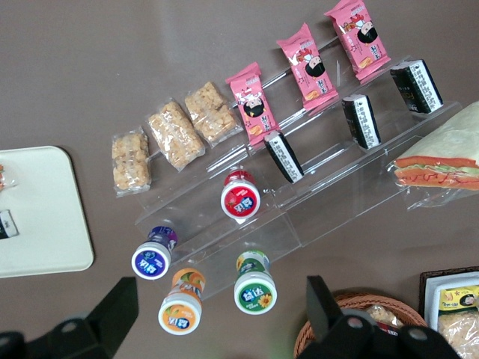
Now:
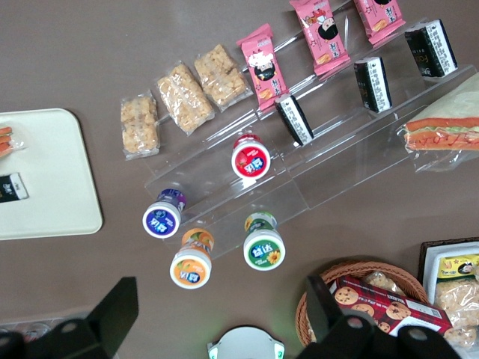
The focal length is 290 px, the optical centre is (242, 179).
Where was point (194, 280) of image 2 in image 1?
[184, 326]
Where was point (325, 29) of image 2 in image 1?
[312, 67]
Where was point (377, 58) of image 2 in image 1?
[363, 97]
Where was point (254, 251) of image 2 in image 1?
[245, 295]
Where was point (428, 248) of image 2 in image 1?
[427, 279]
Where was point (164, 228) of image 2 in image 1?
[153, 269]
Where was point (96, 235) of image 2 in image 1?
[86, 271]
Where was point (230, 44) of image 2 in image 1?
[220, 81]
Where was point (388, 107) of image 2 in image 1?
[376, 143]
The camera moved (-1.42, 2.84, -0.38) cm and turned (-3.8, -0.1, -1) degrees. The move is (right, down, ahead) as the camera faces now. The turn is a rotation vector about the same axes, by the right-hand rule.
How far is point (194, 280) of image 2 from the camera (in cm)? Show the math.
In image 1: (184, 326)
Lens distortion: small
Corrected for the turn = (184, 326) rotated by (3.8, 0.1, 1) degrees = (184, 302)
Parallax in y = 302 - 280 = 22 px
Pixels from centre = 302 - 179 = 123 px
Depth = (focal length * move down - pixels from centre * move ahead) / parallax = (290 * 2.84 - 123 * (-0.38)) / 22 = (823.6 - (-46.74)) / 22 = 870.34 / 22 = 39.6 cm
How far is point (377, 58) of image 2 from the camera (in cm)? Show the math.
In image 1: (363, 97)
Lens distortion: small
Corrected for the turn = (363, 97) rotated by (3.8, 0.1, 1) degrees = (368, 78)
Parallax in y = 78 - 58 = 20 px
Pixels from centre = 78 - 179 = -101 px
Depth = (focal length * move down - pixels from centre * move ahead) / parallax = (290 * 2.84 - (-101) * (-0.38)) / 20 = (823.6 - 38.38) / 20 = 785.22 / 20 = 39.3 cm
